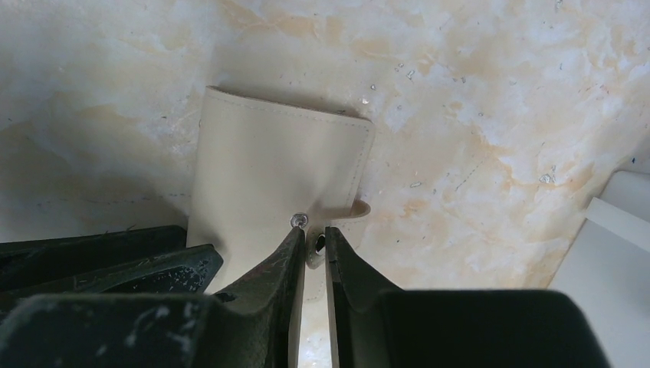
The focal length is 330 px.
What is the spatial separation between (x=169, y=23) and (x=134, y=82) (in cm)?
2.8

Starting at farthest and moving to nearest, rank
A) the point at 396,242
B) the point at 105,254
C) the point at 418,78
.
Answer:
the point at 396,242 > the point at 418,78 > the point at 105,254

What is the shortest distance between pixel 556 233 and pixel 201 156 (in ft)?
0.754

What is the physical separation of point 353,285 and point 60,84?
0.137 metres

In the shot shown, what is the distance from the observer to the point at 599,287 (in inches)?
8.31

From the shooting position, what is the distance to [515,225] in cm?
21.2

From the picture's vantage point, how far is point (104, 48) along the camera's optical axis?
0.417 ft

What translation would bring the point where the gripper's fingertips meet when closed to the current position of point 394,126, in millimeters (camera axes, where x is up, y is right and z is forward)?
(50, 38, 17)

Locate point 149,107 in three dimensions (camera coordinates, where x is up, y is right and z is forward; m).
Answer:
(0.033, -0.074, 0.139)

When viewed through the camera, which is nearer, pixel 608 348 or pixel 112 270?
pixel 112 270

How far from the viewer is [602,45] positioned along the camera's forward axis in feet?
0.559

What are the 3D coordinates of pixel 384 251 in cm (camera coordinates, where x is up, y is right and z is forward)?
(-3.9, 3.5, 19.8)

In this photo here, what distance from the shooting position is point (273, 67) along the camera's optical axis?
143mm

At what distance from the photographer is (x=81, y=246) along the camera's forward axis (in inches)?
5.12

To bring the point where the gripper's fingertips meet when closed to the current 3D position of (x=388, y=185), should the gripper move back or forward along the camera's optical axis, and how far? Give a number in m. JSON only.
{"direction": "forward", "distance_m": 0.031}

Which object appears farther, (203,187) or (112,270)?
(203,187)

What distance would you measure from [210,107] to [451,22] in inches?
4.47

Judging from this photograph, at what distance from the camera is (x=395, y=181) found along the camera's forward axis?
7.05 inches

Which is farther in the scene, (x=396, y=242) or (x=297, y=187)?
(x=396, y=242)

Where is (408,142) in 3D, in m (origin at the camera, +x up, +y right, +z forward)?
(0.022, 0.043, 0.171)

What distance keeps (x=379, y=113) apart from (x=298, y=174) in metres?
0.051

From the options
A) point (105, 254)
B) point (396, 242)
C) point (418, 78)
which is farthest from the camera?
point (396, 242)

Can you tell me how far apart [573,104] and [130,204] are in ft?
0.779

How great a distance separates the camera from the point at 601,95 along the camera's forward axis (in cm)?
18.3

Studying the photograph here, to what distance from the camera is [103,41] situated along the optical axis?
0.126 m

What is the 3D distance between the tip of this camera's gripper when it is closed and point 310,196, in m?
0.016

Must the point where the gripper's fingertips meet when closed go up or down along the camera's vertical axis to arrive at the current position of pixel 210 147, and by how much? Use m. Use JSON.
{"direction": "up", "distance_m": 0.037}
